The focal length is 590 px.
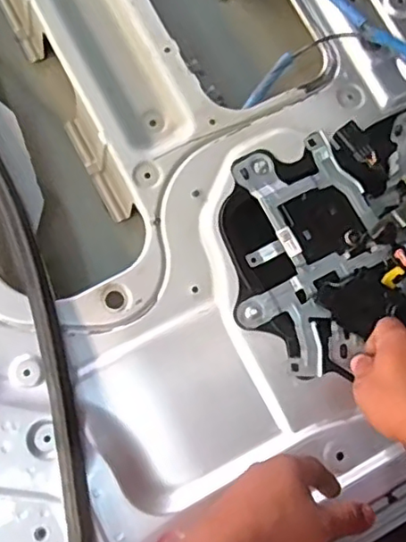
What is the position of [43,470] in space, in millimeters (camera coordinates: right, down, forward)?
(-154, 192, 560)

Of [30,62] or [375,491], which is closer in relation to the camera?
[375,491]

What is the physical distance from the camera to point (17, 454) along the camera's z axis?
1.845ft

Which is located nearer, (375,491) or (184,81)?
(375,491)

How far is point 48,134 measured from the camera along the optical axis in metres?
0.71

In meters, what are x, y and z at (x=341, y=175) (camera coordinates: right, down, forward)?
(0.146, -0.100, 0.632)

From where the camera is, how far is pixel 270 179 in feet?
2.06

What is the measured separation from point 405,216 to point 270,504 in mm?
330

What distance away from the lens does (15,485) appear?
0.56 metres

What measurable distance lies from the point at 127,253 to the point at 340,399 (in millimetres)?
287

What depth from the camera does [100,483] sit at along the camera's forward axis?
0.55 metres

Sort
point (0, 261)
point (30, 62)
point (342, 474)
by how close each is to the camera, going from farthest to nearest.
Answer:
point (30, 62) → point (0, 261) → point (342, 474)

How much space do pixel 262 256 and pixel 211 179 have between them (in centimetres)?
10.5

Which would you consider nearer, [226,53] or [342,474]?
[342,474]

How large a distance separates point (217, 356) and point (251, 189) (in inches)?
6.98

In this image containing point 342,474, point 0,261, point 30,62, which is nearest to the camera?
point 342,474

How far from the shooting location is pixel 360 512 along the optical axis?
46.9 centimetres

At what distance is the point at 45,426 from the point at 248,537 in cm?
25.3

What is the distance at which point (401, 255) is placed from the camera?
604 millimetres

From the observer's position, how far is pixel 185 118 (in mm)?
655

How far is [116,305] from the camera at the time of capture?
60.9cm

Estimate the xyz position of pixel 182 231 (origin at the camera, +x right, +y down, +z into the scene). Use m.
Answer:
(-0.022, -0.041, 0.628)
